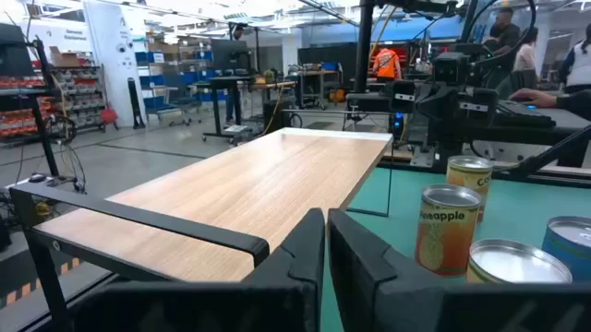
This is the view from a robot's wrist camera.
<question>To shove the blue pea can at column 567, row 239 toward the middle of the image, which side of it do you press on, right or left?</question>
<answer>right</answer>
<question>A graduated filter darkens the photo progressively toward its top edge. Which of the blue pea can at column 567, row 239 or the corn can at column 468, row 167 gets darkened more?</question>
<answer>the corn can</answer>
<question>To centre the blue pea can at column 567, row 239 in a zoomed-in view, which direction should the image itself be dragged, right or left?</question>
<answer>left</answer>
<question>If the camera faces along -z, as in OpenGL, which would have the larger z coordinate, the blue pea can at column 567, row 239 or the corn can at column 468, row 167?</question>
<answer>the blue pea can</answer>
<question>Under the rule 'ignore the corn can at column 468, row 167 unless it is the farther of it and the blue pea can at column 567, row 239 from the lens', is the corn can at column 468, row 167 ignored?</question>
<answer>no</answer>
